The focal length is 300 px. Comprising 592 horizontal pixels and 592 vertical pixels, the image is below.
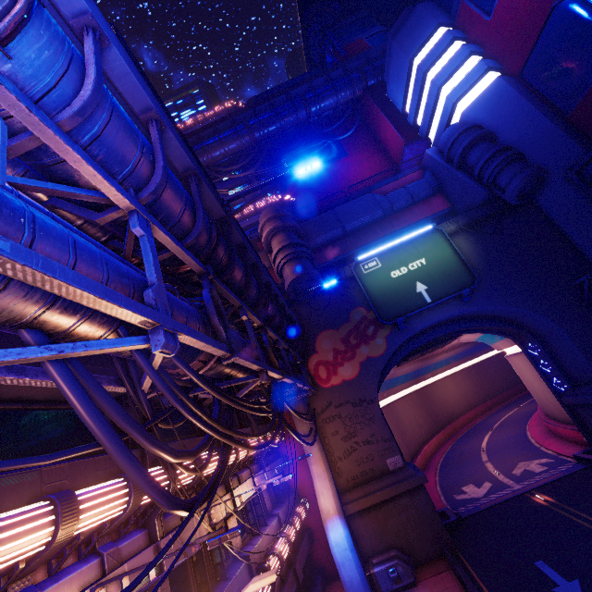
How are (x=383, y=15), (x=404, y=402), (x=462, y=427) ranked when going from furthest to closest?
(x=383, y=15)
(x=462, y=427)
(x=404, y=402)

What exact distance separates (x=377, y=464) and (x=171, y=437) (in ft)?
44.8

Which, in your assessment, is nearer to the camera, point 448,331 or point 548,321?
point 548,321

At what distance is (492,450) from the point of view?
30.6 m

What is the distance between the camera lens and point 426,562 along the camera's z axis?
16.5m

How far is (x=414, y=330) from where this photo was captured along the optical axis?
21375 millimetres

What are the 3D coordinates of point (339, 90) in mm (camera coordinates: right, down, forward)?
(5526, -26444, 38031)

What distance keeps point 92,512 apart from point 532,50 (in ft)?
115

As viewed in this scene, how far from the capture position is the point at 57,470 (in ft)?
20.1

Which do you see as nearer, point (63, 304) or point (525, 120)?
point (63, 304)

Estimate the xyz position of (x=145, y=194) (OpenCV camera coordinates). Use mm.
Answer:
(-2601, -1752, 5121)

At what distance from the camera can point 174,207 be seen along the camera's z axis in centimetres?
607

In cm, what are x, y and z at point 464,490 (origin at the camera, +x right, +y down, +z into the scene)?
(1375, 1586, 2411)

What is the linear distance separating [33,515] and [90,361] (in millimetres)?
3959

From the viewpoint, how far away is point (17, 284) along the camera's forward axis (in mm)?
2859

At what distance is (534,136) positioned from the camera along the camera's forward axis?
889 inches

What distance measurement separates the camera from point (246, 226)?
39281 millimetres

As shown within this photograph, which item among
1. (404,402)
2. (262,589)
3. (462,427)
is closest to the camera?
(262,589)

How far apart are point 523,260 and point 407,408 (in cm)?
2720

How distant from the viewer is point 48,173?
4438 mm

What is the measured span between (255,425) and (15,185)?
10.2 metres

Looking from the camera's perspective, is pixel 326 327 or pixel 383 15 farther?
pixel 383 15

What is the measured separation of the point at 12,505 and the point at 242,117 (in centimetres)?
4334
